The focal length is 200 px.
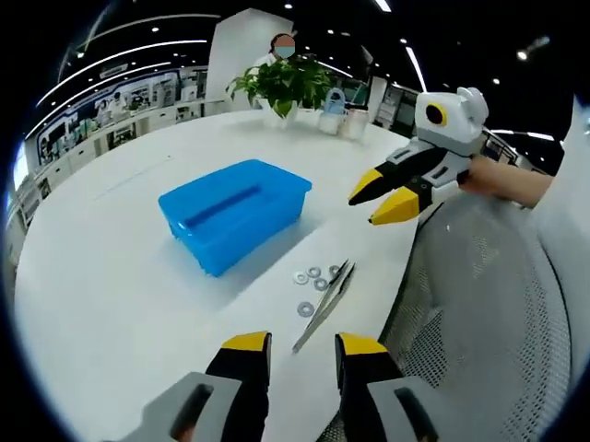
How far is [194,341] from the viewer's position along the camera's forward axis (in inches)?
5.30

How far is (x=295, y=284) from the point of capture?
0.649 ft

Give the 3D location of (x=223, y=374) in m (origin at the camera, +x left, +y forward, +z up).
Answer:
(0.034, 0.061, -0.056)

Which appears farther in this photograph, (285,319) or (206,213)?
(206,213)

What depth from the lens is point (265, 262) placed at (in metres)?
0.21

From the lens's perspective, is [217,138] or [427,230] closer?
[427,230]

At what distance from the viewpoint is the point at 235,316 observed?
0.16m

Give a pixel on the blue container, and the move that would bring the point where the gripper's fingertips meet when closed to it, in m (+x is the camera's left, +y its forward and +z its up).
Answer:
(232, 211), offset (0.108, 0.146, 0.097)

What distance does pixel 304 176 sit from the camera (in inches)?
15.04

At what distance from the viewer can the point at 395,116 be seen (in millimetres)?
4397

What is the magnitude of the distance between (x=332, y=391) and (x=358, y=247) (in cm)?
18.1

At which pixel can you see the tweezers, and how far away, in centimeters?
(324, 306), 18.5 centimeters

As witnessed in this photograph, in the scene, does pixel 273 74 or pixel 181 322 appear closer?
pixel 181 322

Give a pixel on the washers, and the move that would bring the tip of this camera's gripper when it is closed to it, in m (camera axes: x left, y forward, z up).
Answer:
(315,273), offset (-0.007, 0.097, 0.020)

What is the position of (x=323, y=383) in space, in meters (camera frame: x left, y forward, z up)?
(-0.014, 0.129, -0.121)

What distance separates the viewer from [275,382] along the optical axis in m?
0.12

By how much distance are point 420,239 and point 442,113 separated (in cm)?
23.3

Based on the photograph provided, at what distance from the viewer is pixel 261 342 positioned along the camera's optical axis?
90 millimetres

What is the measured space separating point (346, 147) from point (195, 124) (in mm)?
708

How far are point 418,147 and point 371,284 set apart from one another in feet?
0.56
